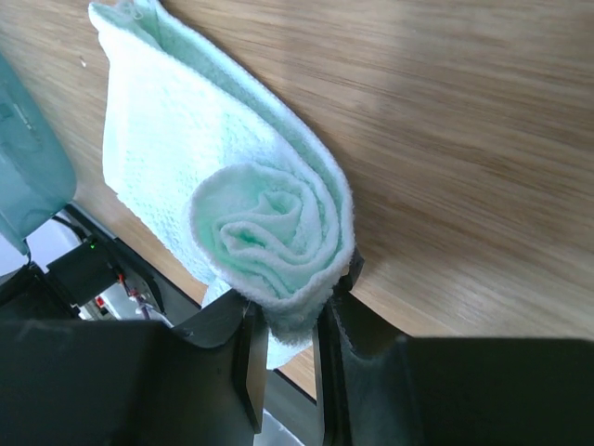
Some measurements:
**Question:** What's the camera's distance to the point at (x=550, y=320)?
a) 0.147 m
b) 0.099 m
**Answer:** b) 0.099 m

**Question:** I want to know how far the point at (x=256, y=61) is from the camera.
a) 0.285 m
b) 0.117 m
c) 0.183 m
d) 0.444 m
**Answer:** b) 0.117 m

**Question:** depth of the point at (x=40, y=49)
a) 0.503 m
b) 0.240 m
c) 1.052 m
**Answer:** b) 0.240 m

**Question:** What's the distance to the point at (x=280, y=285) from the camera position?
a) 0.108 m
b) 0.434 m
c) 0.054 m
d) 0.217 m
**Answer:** a) 0.108 m

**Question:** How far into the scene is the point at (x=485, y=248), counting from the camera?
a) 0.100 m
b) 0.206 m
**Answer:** a) 0.100 m

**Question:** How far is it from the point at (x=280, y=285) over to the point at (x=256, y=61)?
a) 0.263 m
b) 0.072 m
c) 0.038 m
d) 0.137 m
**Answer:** b) 0.072 m

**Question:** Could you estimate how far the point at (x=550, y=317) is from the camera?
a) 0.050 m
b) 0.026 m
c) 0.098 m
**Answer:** c) 0.098 m

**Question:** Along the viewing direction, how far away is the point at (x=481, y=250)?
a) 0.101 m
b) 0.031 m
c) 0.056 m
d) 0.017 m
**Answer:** a) 0.101 m

